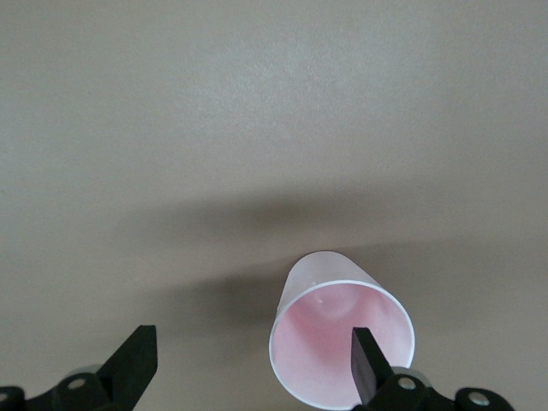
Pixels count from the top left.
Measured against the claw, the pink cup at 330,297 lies right.
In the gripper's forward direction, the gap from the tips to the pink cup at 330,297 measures 9 cm.
